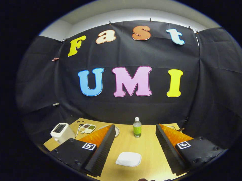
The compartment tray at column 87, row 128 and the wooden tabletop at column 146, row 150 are 613 mm apart.
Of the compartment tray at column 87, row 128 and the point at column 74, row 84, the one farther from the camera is the point at column 74, row 84.
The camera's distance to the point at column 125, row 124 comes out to 851 mm.
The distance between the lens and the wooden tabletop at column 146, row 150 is 385 mm.
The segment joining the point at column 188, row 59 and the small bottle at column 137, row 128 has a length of 899 mm.
